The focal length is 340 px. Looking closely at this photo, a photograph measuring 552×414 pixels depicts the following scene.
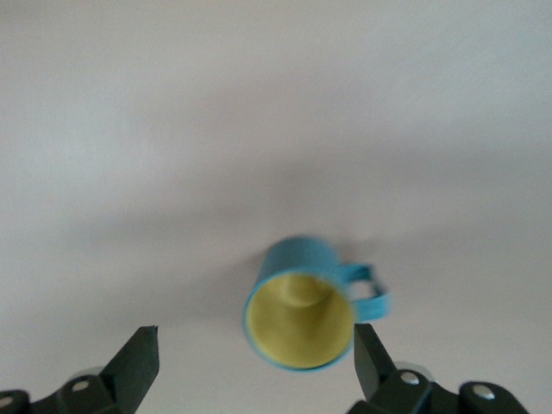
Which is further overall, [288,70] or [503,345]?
[503,345]

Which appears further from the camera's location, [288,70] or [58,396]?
[288,70]

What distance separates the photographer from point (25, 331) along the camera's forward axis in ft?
1.209

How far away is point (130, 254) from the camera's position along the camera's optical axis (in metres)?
0.340

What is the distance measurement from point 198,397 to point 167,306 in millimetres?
113

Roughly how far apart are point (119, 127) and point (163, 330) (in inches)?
8.41

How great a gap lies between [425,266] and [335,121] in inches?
6.55

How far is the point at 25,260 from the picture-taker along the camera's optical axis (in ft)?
1.152

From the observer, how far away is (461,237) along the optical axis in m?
0.317

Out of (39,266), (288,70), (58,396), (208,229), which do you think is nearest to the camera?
(58,396)

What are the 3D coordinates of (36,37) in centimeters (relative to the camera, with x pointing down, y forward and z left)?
(-15.9, 30.7, 22.4)

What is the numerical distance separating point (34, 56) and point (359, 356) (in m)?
0.374

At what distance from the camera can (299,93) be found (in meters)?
0.299

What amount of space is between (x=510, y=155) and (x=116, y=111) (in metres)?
0.366

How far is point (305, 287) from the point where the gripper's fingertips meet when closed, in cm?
16.1

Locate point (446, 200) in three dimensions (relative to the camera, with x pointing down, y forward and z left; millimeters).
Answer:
(-7, 311, -158)

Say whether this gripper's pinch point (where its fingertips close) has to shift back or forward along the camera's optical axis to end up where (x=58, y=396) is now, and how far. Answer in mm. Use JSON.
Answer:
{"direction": "back", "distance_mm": 65}

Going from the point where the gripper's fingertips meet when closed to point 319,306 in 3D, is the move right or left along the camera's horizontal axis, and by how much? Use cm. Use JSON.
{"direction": "right", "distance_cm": 5.0}

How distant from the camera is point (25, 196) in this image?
0.337 metres

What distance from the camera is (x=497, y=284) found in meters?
0.323

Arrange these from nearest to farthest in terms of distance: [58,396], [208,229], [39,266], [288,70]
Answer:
[58,396] → [288,70] → [208,229] → [39,266]

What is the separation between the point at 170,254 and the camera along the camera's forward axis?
33.7 centimetres

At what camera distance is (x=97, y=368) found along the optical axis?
36.7cm

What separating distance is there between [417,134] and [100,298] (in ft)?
1.178

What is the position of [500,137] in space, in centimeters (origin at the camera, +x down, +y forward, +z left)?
(-6.4, 29.7, -20.0)

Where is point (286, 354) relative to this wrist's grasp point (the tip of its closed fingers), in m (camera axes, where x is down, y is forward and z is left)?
(0.059, 0.105, -0.018)

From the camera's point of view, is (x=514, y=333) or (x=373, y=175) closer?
(x=373, y=175)
